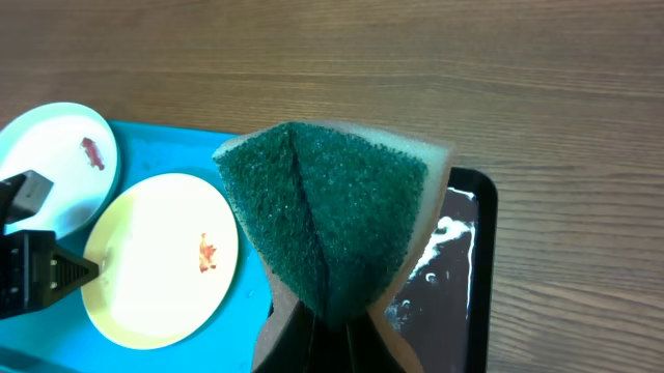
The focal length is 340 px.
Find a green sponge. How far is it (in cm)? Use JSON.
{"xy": [324, 187], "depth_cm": 8.3}
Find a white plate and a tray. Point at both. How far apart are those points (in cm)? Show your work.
White plate: pixel (153, 296), depth ≈ 36.7 cm
Tray: pixel (52, 341), depth ≈ 37.4 cm
Offset across the image ≈ 12.8 cm
Depth offset = 37.4 − 36.7 = 0.7 cm
Distance = √(offset across the image² + depth offset²) = √(12.8² + 0.7²) = 12.8 cm
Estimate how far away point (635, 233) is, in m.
0.31
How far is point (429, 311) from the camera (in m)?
0.31
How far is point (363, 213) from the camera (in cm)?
8.1
